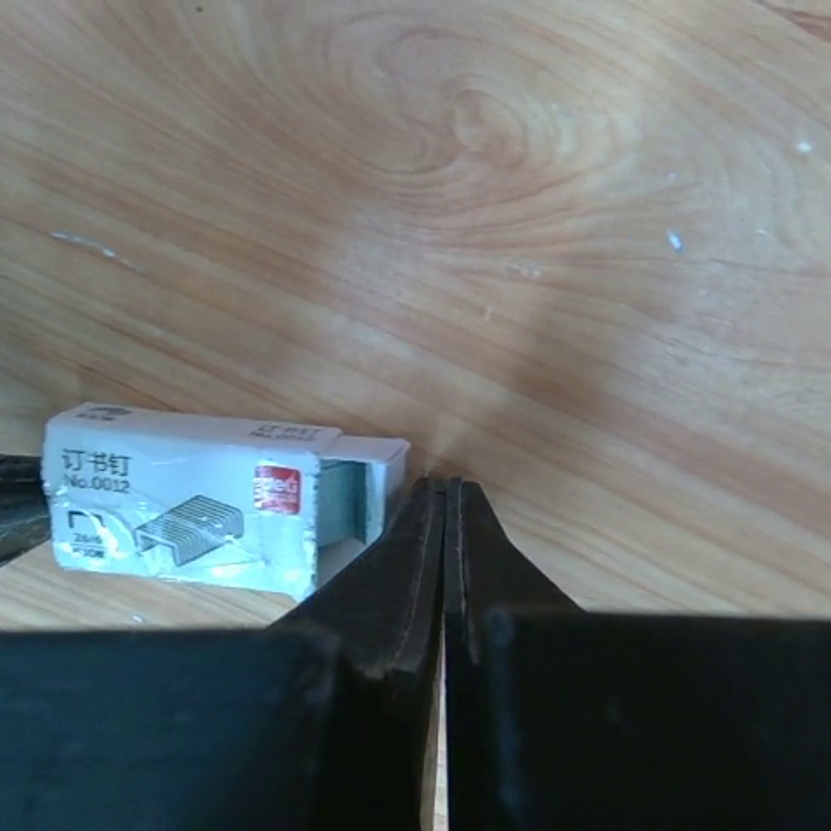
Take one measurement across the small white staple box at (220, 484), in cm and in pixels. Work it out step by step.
Real size ≈ 3.1 cm
Edge pixels: (209, 582), (229, 419)
Size in the image = √((229 − 209)² + (582 − 419)²) = 164 px
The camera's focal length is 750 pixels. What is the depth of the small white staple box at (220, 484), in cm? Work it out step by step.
Depth = focal length × real size ÷ size in the image = 750 × 3.1 ÷ 164 = 14.2 cm
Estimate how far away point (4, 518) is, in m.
0.132
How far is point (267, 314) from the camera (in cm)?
14.4
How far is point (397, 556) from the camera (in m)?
0.102
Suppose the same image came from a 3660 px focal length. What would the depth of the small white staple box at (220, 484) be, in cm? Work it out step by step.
Depth = focal length × real size ÷ size in the image = 3660 × 3.1 ÷ 164 = 69.2 cm
